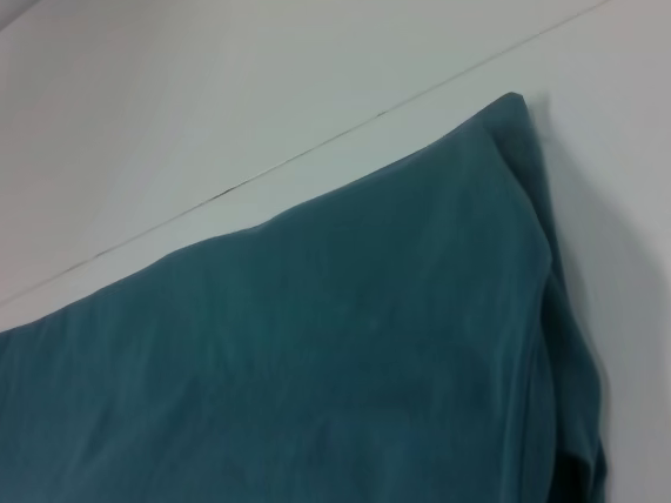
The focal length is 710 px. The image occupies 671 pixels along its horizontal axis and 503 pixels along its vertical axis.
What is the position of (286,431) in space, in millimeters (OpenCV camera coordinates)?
(-21, 76, 298)

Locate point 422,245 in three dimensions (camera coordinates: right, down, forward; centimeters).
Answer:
(3.8, -0.3, 31.3)

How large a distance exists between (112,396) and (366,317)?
0.546 ft

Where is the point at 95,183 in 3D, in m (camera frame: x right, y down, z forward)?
(-0.187, -0.053, 0.562)

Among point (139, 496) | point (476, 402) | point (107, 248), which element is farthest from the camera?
point (107, 248)

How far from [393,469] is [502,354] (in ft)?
0.189

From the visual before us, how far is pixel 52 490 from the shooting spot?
375 millimetres

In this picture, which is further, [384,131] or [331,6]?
[331,6]

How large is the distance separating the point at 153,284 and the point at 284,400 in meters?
0.154

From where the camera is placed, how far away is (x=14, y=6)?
100.9 centimetres

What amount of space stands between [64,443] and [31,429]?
0.040 metres

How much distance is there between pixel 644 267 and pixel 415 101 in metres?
0.170

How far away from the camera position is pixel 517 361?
0.253m

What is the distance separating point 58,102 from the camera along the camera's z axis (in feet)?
2.371

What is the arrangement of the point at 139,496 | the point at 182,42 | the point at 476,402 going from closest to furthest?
the point at 476,402, the point at 139,496, the point at 182,42

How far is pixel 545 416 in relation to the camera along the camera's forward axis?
9.30 inches

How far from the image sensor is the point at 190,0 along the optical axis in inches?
26.22

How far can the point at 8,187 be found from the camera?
0.671 meters

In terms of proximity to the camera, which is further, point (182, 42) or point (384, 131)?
point (182, 42)

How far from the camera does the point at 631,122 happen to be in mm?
290

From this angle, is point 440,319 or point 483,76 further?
point 483,76

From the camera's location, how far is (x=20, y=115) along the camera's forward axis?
0.769m

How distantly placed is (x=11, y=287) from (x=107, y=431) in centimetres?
22.3
